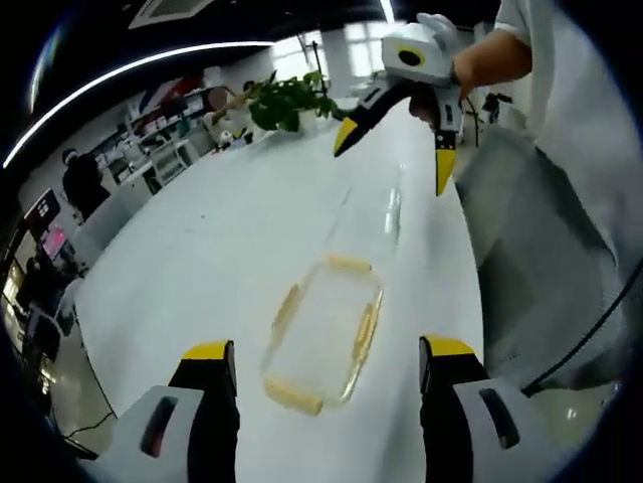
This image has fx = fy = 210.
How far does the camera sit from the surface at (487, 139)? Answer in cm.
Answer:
30.9 centimeters
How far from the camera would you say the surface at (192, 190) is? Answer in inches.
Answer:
25.6 inches
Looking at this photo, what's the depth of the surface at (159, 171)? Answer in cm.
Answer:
204.8 centimeters
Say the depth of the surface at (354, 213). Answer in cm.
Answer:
38.6 centimeters
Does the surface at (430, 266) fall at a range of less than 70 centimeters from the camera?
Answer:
yep
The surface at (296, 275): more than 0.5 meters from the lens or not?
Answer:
nope
